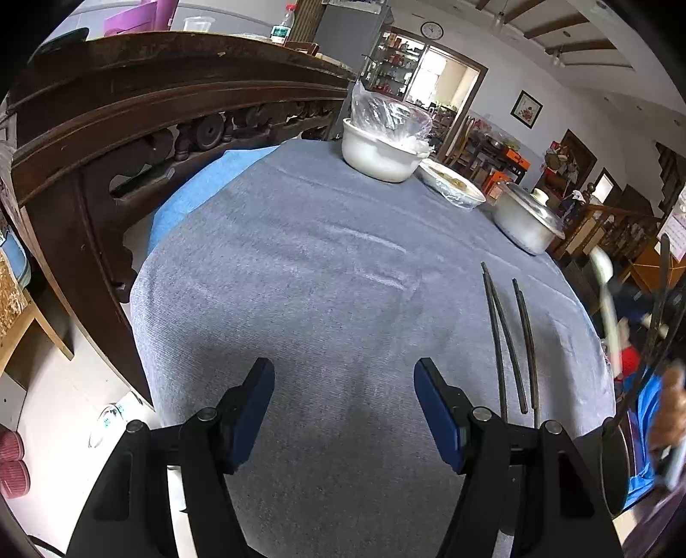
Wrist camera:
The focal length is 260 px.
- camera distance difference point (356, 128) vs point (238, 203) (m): 0.128
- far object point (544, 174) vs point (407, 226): point (544, 174)
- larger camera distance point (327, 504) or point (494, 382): point (494, 382)
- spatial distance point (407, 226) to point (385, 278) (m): 0.137
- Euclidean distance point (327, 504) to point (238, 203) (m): 0.302
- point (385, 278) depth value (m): 0.270
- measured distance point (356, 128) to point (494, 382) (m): 0.446
